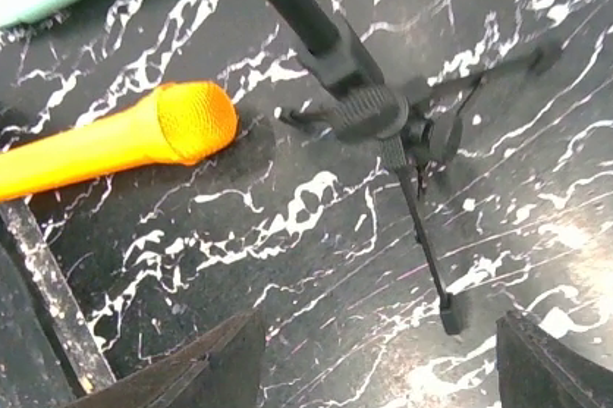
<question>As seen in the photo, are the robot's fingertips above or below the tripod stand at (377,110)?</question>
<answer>The robot's fingertips appear below the tripod stand at (377,110) in the photo.</answer>
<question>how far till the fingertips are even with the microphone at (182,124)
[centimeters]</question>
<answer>19.2 cm along the approach axis.</answer>
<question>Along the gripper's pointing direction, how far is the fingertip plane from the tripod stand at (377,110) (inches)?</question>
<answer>The tripod stand at (377,110) is 2.5 in ahead.</answer>
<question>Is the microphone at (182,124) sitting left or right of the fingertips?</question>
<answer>Hmm, left.</answer>
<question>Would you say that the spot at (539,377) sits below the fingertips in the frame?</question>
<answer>Yes.</answer>
